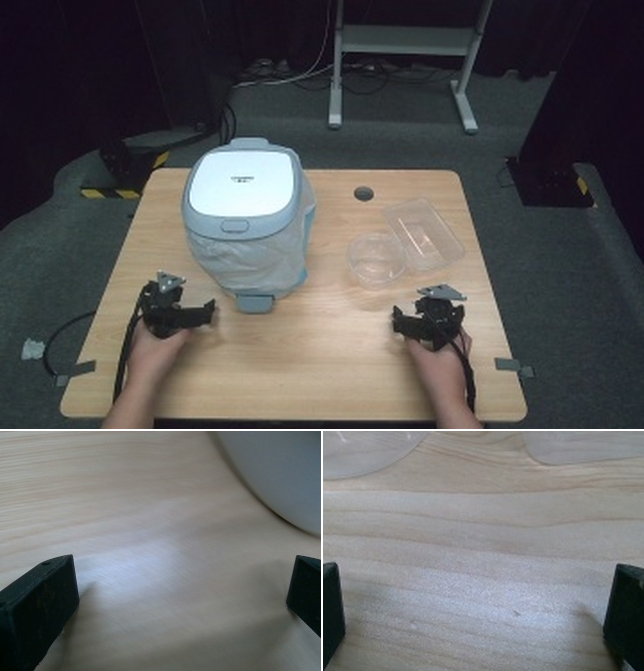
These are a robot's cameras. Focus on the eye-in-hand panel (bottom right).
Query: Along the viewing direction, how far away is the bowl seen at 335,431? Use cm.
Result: 13.8
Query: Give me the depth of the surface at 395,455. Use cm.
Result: 13.4
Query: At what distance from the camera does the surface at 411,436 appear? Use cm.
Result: 14.1
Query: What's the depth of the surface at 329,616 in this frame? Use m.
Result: 0.077
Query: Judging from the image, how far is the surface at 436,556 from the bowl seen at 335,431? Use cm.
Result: 7.8
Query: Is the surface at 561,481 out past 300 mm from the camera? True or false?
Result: False
